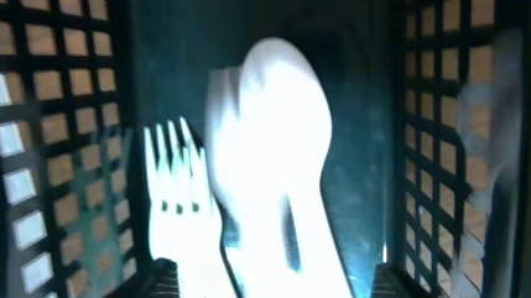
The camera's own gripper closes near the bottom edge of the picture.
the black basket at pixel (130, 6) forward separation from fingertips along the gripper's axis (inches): 3.6
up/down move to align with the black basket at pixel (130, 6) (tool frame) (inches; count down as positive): -2.2
